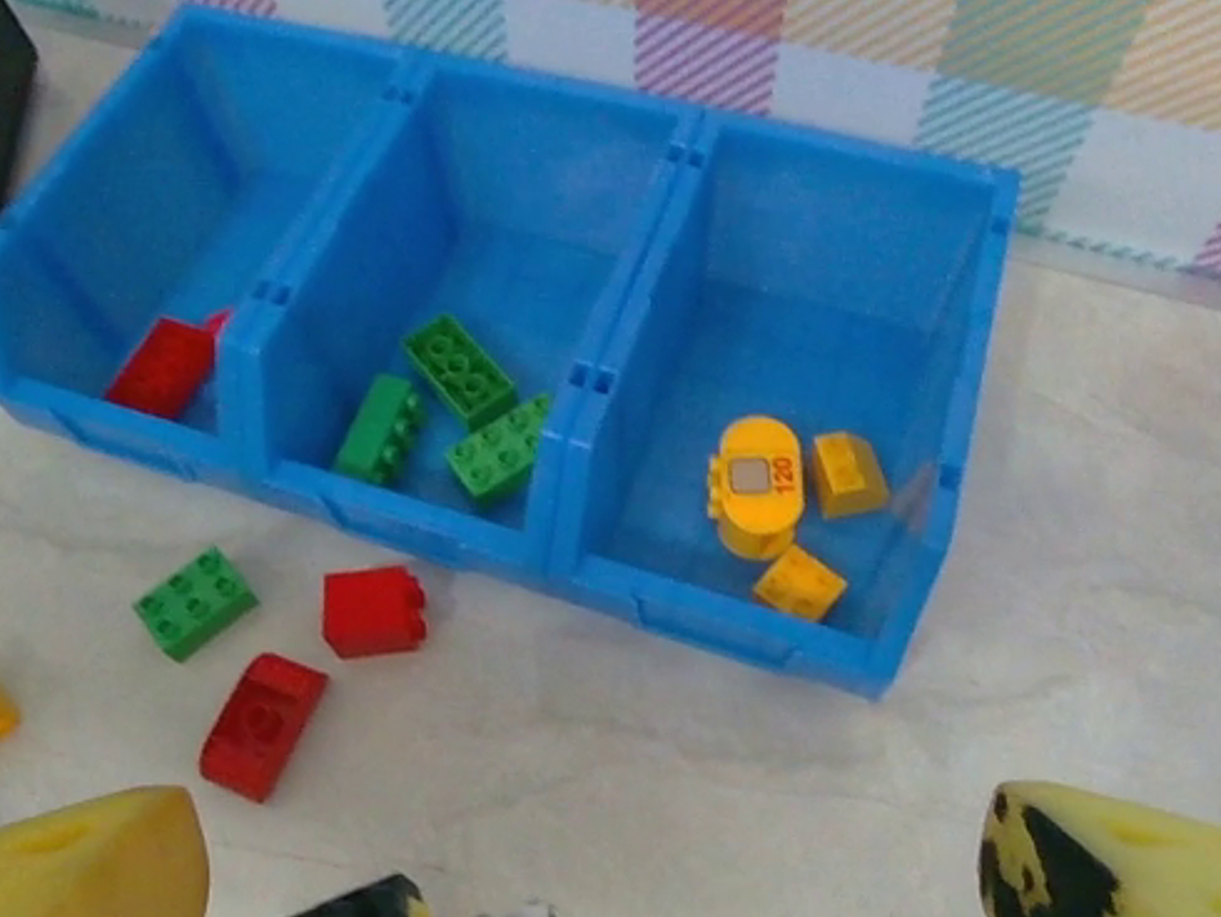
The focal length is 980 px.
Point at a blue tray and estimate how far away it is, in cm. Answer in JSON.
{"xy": [679, 270], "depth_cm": 47.9}
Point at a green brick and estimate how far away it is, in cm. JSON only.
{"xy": [203, 599], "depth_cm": 46.7}
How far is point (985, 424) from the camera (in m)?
0.517
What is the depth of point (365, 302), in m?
0.506
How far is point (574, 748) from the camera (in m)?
0.445
